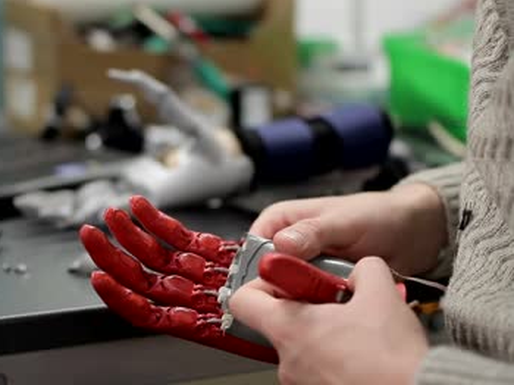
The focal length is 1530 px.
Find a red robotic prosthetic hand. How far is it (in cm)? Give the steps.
Location: (197, 278)
Edge pixels: (88, 252), (347, 299)
Apparent span = √((347 - 88)² + (299 - 252)²) = 263 px
Physical span ≈ 15.5 cm
Depth = focal length × physical span / apparent span = 1530 × 15.5 / 263 = 90.2 cm
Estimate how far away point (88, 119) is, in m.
1.321
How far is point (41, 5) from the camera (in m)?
1.316
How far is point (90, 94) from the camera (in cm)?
133.8
